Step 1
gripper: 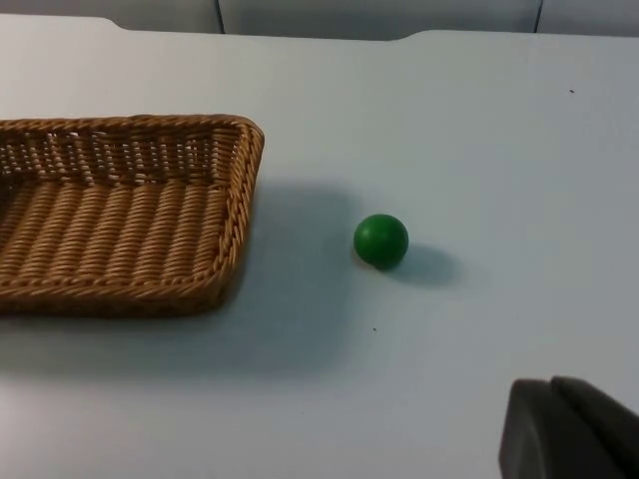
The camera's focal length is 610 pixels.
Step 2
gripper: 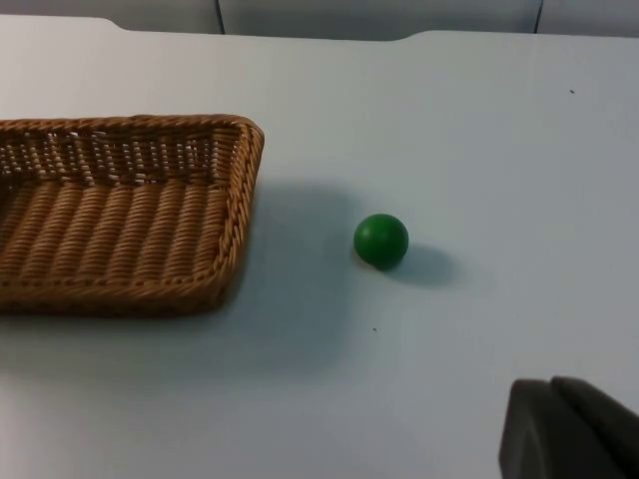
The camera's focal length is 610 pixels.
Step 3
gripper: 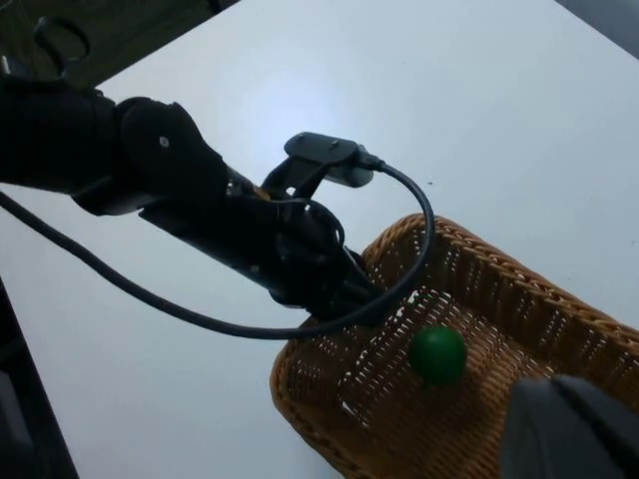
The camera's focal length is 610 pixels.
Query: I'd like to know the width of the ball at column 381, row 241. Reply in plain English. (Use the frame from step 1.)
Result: About 4.4 cm, judging by the image.
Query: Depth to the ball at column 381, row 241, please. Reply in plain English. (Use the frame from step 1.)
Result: It's 47.7 cm away.
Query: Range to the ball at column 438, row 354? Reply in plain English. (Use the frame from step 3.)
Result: Its depth is about 48.3 cm.
